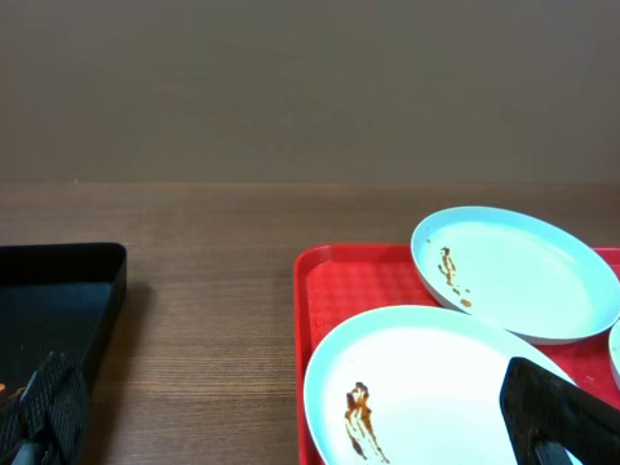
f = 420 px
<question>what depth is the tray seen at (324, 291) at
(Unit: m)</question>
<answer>0.394 m</answer>
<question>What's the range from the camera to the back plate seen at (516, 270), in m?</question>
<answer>0.424 m</answer>
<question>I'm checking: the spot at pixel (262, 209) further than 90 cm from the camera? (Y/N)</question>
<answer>N</answer>
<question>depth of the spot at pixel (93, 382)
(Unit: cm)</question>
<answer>28.9 cm</answer>
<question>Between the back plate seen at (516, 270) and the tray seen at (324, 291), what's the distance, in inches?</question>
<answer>7.7 in</answer>
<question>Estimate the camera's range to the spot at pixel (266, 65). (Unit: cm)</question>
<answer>53.5 cm</answer>
